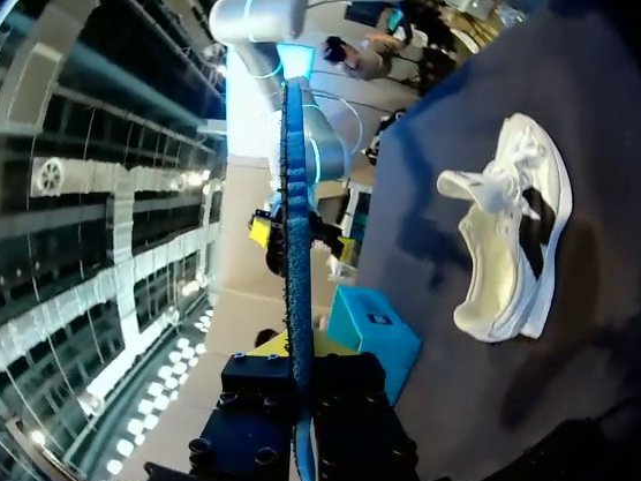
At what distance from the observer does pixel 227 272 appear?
2664 mm

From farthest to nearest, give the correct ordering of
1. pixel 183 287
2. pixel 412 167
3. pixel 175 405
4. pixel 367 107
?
pixel 183 287 → pixel 367 107 → pixel 175 405 → pixel 412 167

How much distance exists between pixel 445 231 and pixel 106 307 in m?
6.08

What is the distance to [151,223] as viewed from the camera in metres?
5.08

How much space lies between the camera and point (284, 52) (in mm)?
1360

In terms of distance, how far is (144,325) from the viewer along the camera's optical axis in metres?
4.96

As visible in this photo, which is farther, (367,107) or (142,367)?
(142,367)

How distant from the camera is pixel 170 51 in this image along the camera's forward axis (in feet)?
11.94

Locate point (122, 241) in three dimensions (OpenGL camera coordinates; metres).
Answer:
(-4.240, -0.046, -3.987)

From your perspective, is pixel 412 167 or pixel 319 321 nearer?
pixel 412 167

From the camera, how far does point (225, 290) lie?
2.75 m

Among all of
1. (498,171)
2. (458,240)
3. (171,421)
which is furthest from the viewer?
(171,421)

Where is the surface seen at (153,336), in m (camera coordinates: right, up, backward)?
(-4.521, -2.671, -5.174)

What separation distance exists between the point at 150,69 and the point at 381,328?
6.19m

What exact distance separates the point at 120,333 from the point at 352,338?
19.683 ft

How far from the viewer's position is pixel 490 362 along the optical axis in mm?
256

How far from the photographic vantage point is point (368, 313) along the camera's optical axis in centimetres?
58.6

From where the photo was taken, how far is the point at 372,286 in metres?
0.85

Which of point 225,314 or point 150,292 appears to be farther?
point 150,292

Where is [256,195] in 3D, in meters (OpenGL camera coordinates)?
(-0.647, 0.457, -2.391)

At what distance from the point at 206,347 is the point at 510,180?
2.79m

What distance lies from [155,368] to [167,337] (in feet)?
3.71

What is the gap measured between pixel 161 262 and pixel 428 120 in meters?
6.66
